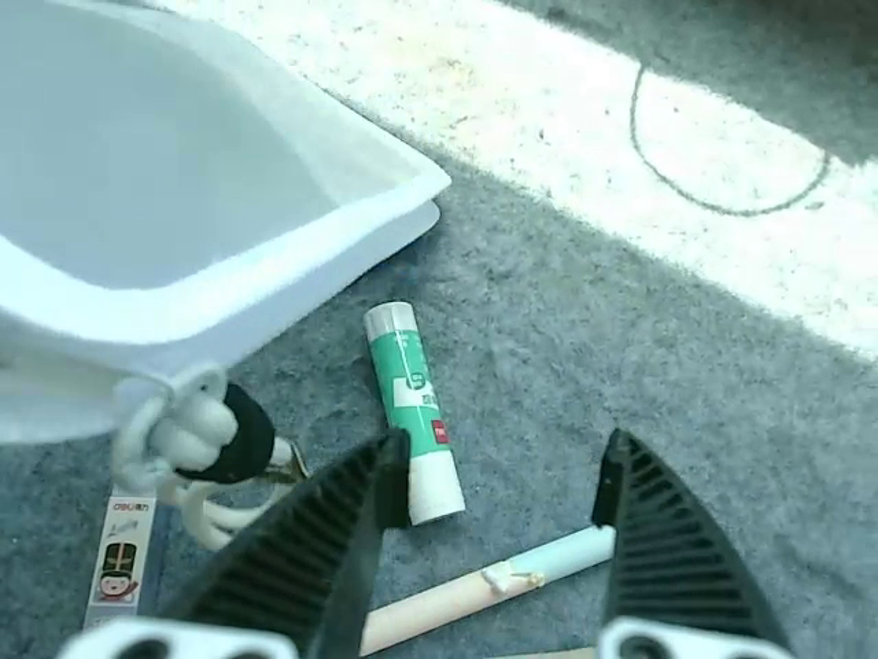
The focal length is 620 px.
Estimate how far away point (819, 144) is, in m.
0.29
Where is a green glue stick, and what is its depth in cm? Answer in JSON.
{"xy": [408, 412], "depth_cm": 22.4}
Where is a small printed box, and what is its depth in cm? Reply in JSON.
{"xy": [121, 556], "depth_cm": 20.6}
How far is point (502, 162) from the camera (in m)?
0.28
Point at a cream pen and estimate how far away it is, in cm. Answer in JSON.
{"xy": [480, 591], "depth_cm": 21.2}
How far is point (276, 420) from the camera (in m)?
0.24
